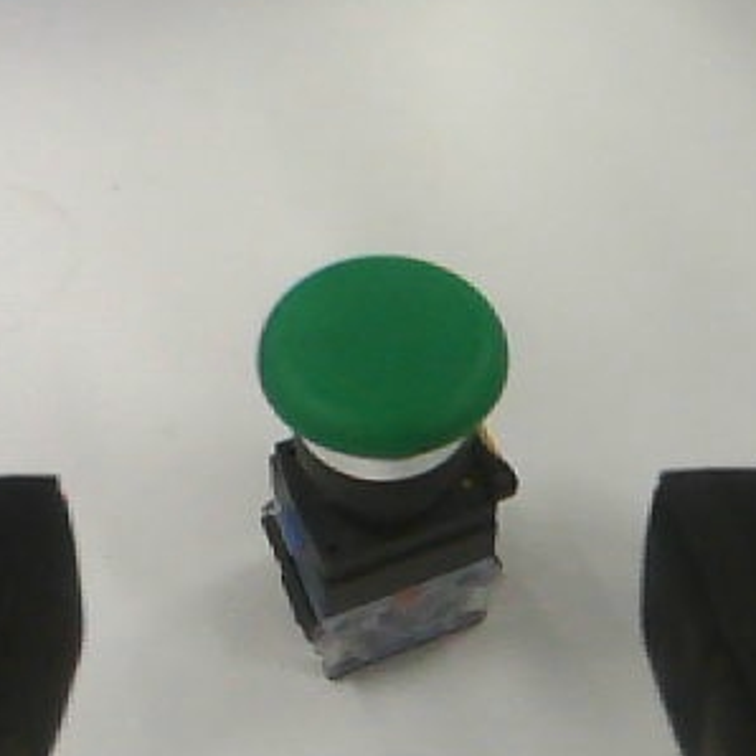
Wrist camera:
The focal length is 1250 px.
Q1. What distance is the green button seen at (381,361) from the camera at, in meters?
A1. about 0.186 meters

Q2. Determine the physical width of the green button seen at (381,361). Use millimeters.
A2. about 37 millimeters

